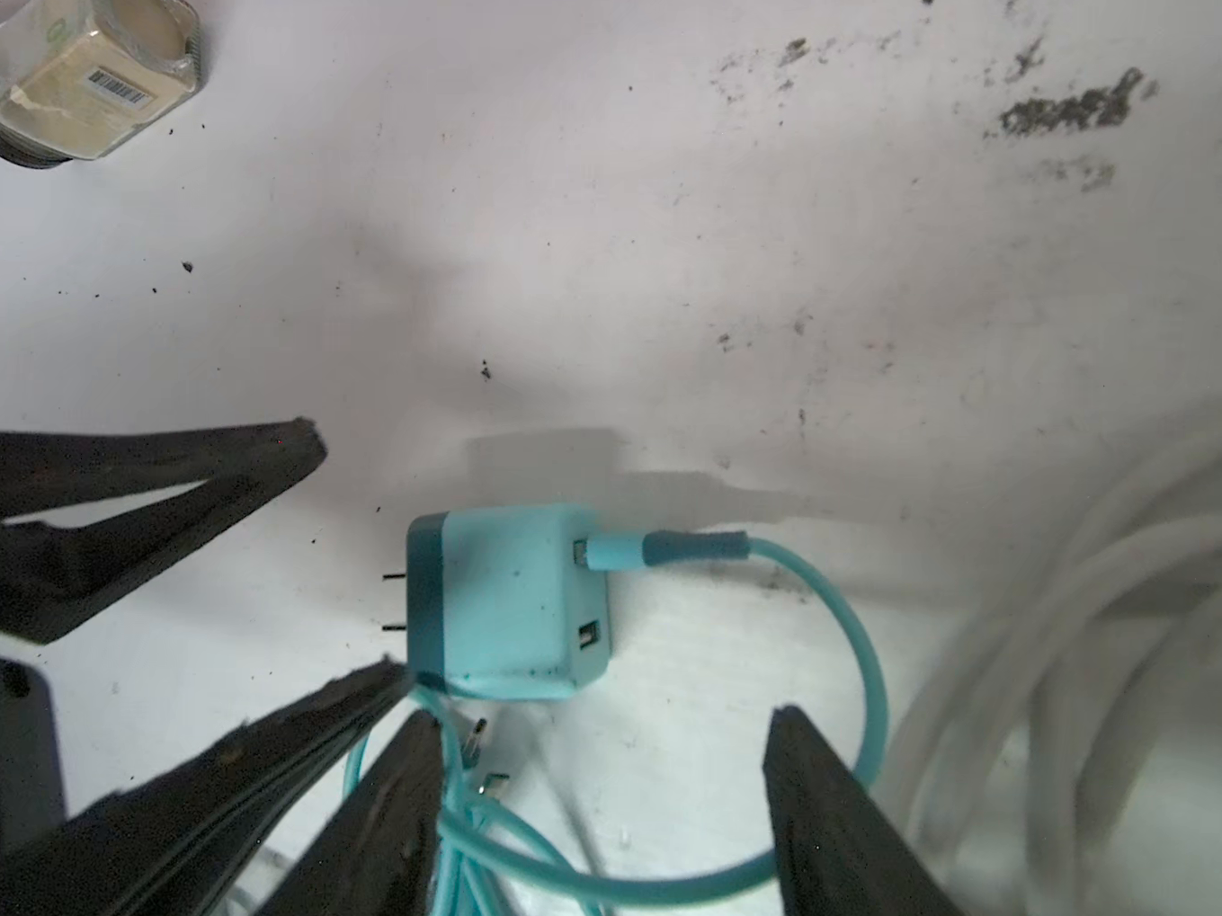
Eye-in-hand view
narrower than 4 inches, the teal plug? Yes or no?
Yes.
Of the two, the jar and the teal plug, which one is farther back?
The jar.
